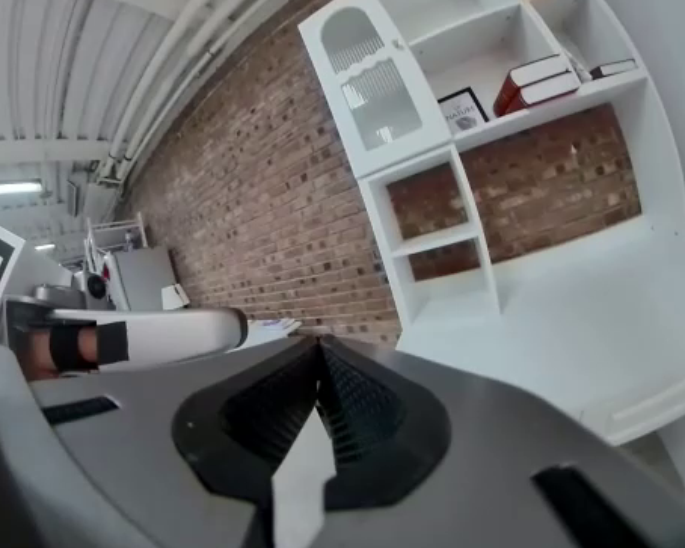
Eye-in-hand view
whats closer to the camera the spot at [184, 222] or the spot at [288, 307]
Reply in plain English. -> Should be the spot at [288, 307].
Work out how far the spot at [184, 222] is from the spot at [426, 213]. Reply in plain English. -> Roughly 1921 mm in a straight line.
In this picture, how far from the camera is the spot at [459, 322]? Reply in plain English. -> Its depth is about 658 mm.
